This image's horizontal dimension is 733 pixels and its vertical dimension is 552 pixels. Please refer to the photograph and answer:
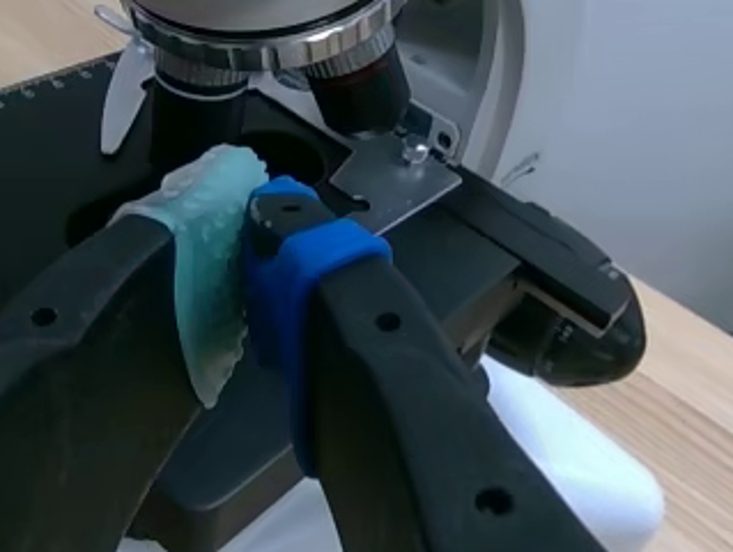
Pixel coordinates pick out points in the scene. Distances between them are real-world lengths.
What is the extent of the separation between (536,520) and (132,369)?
5.3 cm

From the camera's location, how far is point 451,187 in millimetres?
251

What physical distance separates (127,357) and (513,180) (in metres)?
0.220

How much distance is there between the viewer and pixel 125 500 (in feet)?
0.350

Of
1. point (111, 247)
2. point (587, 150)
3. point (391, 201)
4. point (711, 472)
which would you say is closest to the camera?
point (111, 247)

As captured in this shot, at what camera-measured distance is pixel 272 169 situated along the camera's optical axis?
25.5 centimetres

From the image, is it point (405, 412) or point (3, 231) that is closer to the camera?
point (405, 412)

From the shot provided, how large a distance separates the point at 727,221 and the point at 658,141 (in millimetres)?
171

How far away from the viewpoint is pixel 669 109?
1.309 m

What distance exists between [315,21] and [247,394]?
0.076 m

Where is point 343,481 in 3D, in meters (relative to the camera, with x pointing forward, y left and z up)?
(0.095, 0.003, -0.021)

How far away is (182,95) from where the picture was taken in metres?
0.199

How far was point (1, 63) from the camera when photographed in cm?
57.2

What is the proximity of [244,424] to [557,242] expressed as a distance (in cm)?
10.7

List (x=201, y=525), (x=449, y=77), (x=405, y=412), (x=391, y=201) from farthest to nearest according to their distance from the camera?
(x=449, y=77)
(x=391, y=201)
(x=201, y=525)
(x=405, y=412)

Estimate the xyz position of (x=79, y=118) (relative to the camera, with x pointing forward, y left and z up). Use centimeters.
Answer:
(24.0, 7.9, 4.3)

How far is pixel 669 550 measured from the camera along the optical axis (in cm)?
40.9

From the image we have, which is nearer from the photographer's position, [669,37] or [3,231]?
[3,231]

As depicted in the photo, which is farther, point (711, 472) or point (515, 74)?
point (711, 472)

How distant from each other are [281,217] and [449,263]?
0.121 m

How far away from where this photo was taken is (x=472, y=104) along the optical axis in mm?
266

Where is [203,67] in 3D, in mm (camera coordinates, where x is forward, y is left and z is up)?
(190, 35, 45)

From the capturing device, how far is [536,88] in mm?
266
